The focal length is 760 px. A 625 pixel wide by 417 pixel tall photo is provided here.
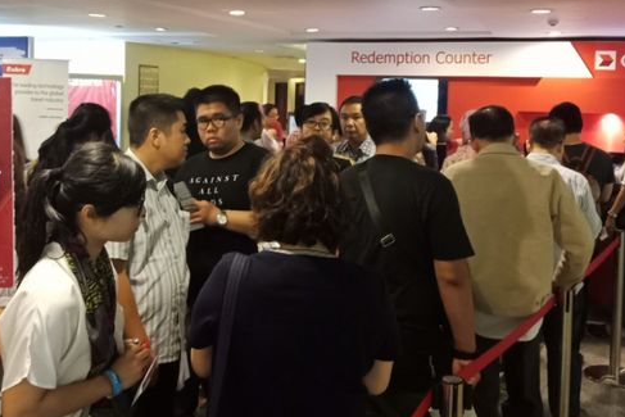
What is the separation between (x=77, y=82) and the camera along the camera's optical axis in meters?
12.9

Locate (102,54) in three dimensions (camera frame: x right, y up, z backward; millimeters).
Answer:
(-3649, 2670, -12961)

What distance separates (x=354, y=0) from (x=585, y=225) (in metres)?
4.67

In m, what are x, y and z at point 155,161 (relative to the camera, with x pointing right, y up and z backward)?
(-0.53, 0.16, -2.56)

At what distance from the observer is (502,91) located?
397 inches

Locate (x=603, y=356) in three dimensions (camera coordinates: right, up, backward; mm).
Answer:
(1945, -983, -5132)

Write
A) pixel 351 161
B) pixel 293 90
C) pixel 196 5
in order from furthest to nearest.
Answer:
pixel 293 90
pixel 196 5
pixel 351 161

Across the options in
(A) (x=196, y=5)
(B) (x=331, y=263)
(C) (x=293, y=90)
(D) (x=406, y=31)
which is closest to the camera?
(B) (x=331, y=263)

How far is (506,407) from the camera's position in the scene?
3837 mm

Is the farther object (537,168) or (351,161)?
(351,161)

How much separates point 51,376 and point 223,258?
423 mm

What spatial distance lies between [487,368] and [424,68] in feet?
27.1

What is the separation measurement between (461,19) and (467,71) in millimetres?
2045

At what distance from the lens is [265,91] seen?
19.2m

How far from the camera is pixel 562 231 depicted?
285cm

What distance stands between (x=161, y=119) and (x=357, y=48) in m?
8.64

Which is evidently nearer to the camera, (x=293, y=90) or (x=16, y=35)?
(x=16, y=35)

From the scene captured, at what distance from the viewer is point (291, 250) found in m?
1.69

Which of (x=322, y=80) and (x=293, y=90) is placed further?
(x=293, y=90)

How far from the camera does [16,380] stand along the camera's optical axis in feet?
5.02

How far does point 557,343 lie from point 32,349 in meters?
2.23

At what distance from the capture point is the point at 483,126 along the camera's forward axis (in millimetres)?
2827

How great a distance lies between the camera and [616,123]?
31.0 ft
